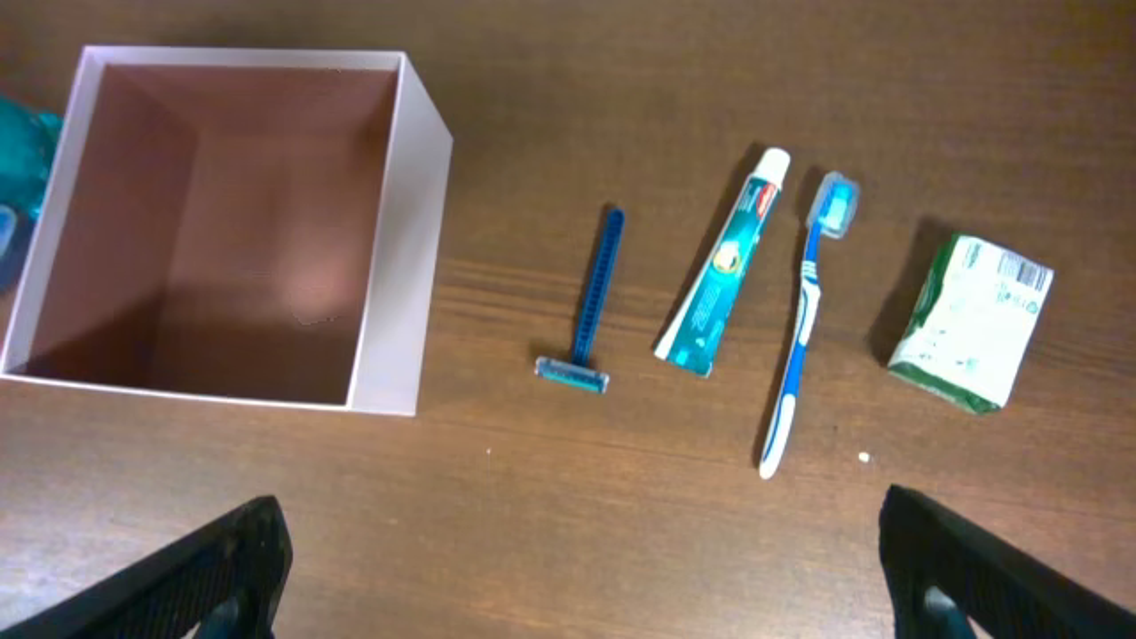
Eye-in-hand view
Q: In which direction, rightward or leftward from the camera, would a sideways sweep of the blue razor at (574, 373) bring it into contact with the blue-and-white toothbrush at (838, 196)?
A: rightward
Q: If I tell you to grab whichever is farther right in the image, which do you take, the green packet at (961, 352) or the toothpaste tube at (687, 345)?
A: the green packet
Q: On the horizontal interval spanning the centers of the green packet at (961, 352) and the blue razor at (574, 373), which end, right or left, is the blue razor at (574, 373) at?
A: left
